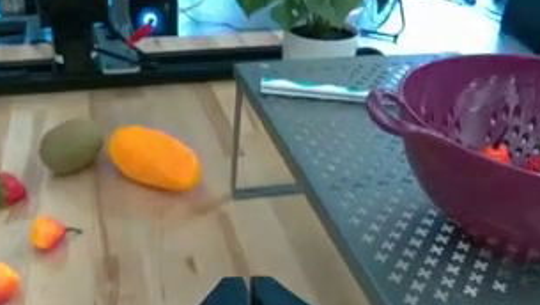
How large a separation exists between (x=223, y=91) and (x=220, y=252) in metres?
0.334

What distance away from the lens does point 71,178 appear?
580 mm

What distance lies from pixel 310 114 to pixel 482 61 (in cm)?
12.4

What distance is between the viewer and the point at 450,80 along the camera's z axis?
0.352m

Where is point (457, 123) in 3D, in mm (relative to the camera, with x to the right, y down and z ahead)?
(108, -16, 353)

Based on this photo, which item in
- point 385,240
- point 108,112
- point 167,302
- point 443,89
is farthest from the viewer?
point 108,112

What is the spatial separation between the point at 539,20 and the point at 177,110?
10.372ft

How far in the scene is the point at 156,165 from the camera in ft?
1.816

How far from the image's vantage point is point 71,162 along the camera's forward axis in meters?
0.571

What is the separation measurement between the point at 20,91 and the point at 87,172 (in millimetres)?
227

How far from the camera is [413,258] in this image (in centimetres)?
30.3

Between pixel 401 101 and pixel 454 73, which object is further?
pixel 454 73

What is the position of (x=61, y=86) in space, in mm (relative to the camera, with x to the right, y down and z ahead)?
(-278, -88, 752)

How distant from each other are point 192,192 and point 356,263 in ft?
0.993

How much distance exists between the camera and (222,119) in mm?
715

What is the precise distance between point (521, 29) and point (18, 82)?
3.346 metres

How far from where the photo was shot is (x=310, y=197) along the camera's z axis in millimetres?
357

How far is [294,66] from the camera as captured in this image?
1.652 ft

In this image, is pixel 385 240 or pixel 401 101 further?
pixel 385 240

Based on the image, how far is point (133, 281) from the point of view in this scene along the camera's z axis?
0.458m

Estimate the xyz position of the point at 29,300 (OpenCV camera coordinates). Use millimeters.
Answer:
(-189, 116, 427)

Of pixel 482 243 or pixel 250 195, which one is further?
pixel 250 195

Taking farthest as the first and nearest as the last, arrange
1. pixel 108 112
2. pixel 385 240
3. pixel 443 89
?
pixel 108 112
pixel 443 89
pixel 385 240
